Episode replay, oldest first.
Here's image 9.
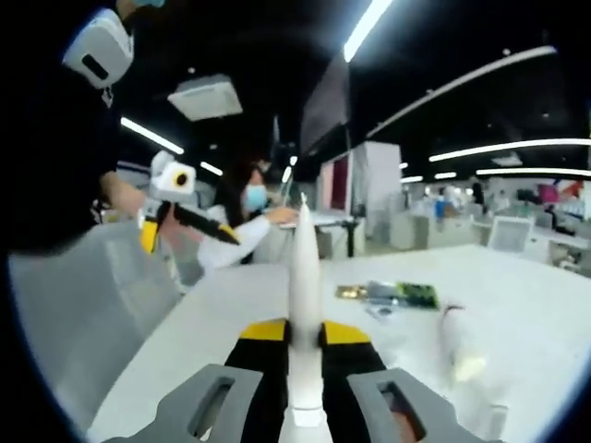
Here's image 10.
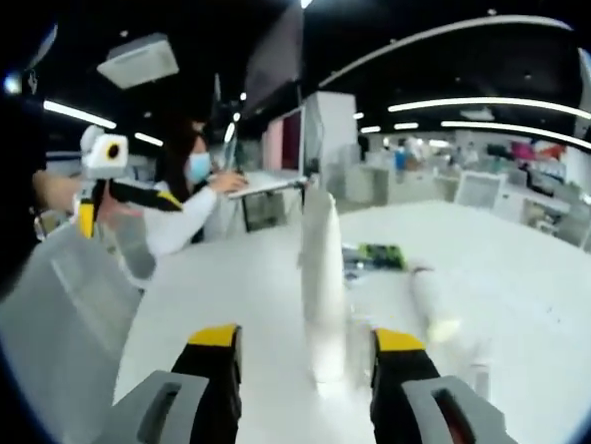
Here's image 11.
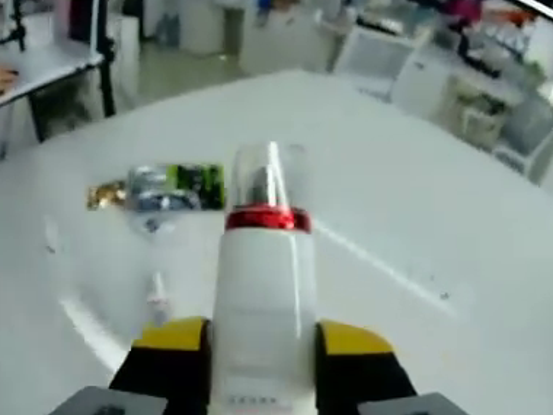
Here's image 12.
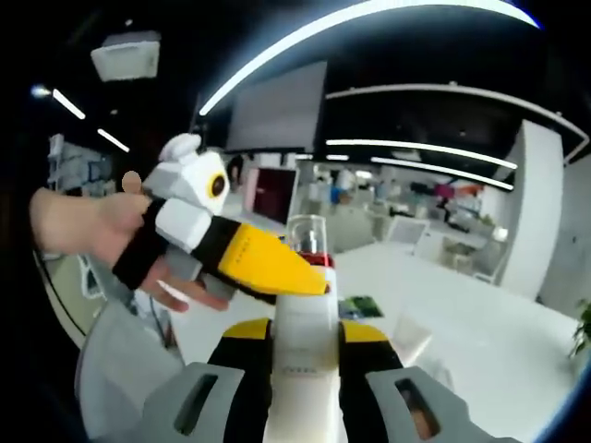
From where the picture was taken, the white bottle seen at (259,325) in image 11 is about 0.10 meters away.
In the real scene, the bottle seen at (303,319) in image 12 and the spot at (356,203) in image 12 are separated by 3.17 meters, point to point.
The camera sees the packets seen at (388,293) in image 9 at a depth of 0.37 meters.
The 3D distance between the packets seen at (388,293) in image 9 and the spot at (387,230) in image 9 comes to 3.86 meters.
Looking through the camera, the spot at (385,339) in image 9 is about 0.23 meters away.
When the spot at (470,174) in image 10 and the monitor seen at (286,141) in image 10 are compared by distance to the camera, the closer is the monitor seen at (286,141) in image 10.
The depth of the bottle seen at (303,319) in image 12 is 0.10 meters.
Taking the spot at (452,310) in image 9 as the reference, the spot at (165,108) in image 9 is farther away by 2.11 meters.
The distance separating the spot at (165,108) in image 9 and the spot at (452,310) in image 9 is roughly 4.19 meters.
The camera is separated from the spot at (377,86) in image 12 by 2.25 meters.
